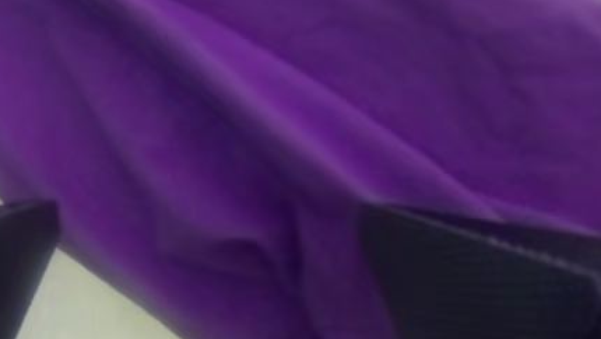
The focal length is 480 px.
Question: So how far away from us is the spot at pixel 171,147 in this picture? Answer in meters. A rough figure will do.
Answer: 0.14 m

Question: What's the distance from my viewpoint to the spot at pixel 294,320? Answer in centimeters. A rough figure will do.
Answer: 15 cm

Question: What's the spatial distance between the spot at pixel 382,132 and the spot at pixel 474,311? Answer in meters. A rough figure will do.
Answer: 0.06 m

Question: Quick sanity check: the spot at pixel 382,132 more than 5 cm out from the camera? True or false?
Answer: True

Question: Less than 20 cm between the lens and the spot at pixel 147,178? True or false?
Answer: True

